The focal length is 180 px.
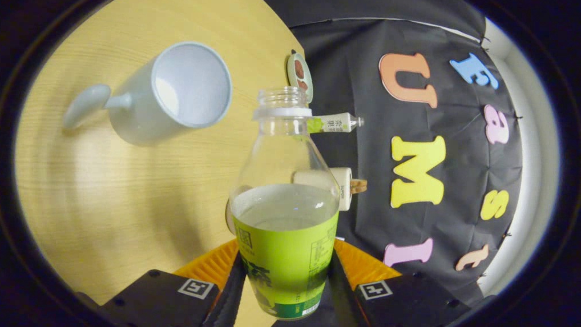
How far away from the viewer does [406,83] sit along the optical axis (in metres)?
0.622

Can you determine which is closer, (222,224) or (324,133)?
(222,224)

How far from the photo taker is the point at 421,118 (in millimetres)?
627

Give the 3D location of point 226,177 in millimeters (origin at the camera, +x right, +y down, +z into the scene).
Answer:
(-114, 29, 315)

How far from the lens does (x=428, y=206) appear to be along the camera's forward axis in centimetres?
64.5

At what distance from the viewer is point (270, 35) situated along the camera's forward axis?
1.573 ft

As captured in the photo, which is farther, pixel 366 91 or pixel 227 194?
pixel 366 91

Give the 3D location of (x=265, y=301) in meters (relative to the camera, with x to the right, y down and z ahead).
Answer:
(-0.020, 0.129, 0.106)

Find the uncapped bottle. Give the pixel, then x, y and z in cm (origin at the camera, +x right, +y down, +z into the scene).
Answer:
(284, 209), at (-0.3, 2.7, 9.1)

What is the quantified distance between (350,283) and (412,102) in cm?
84.2

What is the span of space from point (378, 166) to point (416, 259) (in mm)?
636

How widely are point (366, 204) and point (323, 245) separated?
0.727 meters

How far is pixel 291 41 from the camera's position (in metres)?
0.663

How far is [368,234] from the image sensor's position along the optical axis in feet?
2.433

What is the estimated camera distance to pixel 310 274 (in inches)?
3.84

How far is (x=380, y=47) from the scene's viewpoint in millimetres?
613

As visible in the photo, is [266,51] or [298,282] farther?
[266,51]

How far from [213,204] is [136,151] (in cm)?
16.3

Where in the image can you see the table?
(107, 197)

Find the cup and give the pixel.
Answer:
(170,95)
